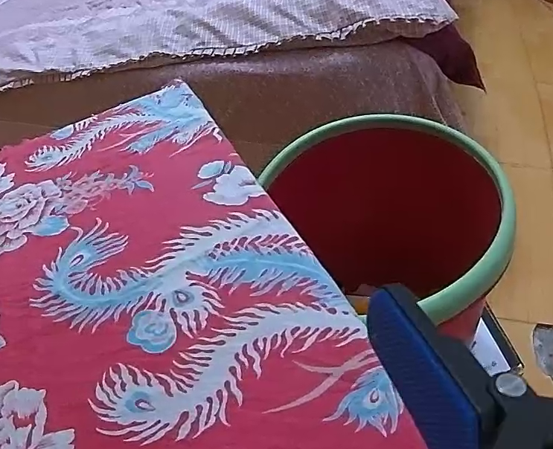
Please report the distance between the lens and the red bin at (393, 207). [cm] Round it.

50 centimetres

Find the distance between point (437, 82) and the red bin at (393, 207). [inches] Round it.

15 inches

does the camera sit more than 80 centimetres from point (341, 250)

No

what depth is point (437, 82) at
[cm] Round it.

77 centimetres

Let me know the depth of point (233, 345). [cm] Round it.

27 centimetres

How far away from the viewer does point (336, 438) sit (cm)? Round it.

22 centimetres

